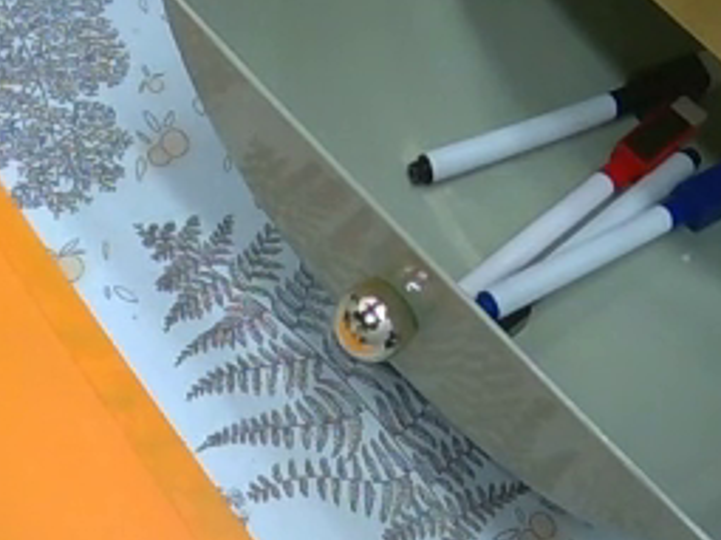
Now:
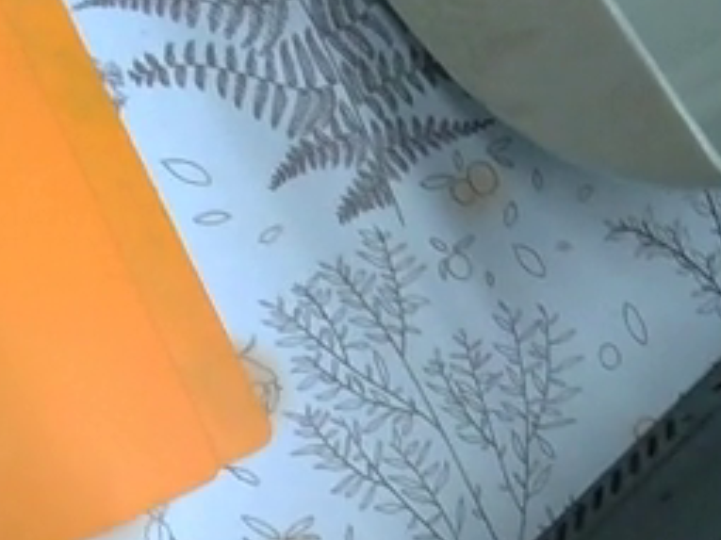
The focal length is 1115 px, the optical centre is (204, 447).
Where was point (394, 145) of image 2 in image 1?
[466, 512]
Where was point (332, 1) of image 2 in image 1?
[395, 406]
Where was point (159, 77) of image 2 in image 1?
[272, 493]
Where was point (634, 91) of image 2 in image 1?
[649, 504]
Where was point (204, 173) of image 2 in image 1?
out of view
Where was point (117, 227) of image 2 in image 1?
out of view
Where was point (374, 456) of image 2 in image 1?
out of view
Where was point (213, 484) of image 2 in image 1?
out of view
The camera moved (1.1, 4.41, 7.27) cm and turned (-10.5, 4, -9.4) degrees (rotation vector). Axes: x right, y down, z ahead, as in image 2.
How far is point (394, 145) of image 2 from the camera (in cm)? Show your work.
Same point in image 1: (466, 512)
Lens distortion: small
Corrected for the turn = (466, 512) rotated by (10.5, -4, 9.4) degrees = (389, 344)
Disparity in y = 344 - 145 = 199 px
Pixels from centre = 344 - 447 = -103 px
Depth = (focal length * move down - pixels from centre * move ahead) / disparity = (1115 * 4.41 - (-103) * 7.27) / 199 = (4917.15 - (-748.81)) / 199 = 5665.96 / 199 = 28.5 cm
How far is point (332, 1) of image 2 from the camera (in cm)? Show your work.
Same point in image 1: (395, 406)
Lens distortion: small
Corrected for the turn = (395, 406) rotated by (10.5, -4, 9.4) degrees = (340, 226)
Disparity in y = 226 - 1 = 225 px
Pixels from centre = 226 - 447 = -221 px
Depth = (focal length * move down - pixels from centre * move ahead) / disparity = (1115 * 4.41 - (-221) * 7.27) / 225 = (4917.15 - (-1606.67)) / 225 = 6523.82 / 225 = 29.0 cm
